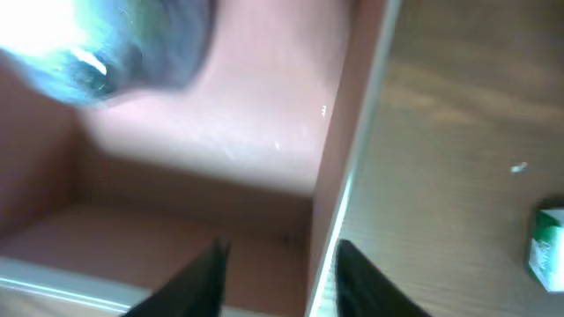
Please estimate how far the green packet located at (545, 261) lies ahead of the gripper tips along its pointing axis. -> The green packet located at (545, 261) is 8.0 cm ahead.
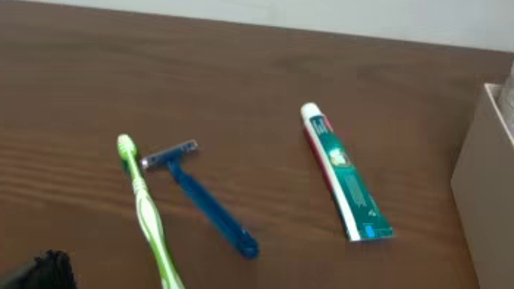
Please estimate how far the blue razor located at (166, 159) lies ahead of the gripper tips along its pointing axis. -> The blue razor located at (166, 159) is 24.2 cm ahead.
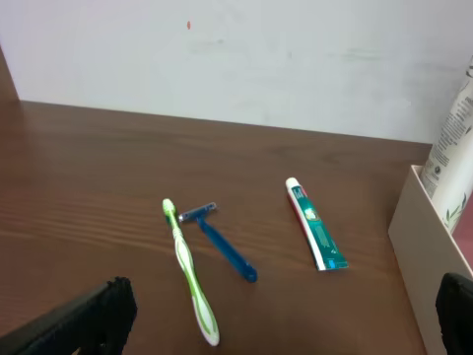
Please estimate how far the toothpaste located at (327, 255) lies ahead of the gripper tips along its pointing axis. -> The toothpaste located at (327, 255) is 18.5 cm ahead.
